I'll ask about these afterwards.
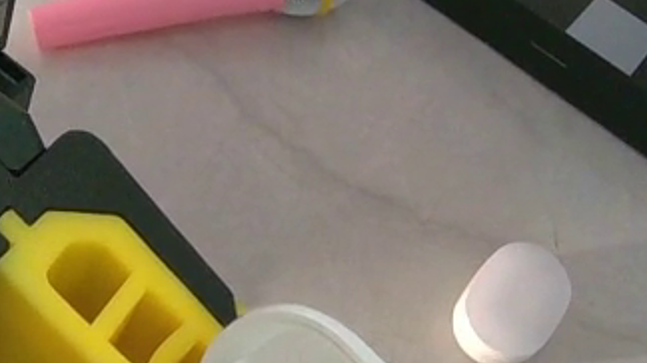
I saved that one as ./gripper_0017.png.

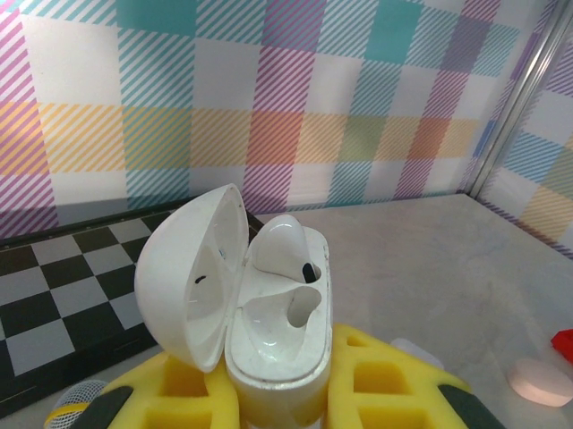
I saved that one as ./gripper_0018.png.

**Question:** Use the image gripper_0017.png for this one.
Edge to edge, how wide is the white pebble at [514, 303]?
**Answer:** 4.1 centimeters

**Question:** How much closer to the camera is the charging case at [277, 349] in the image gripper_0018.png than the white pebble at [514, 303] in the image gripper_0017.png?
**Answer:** 27.8 centimeters

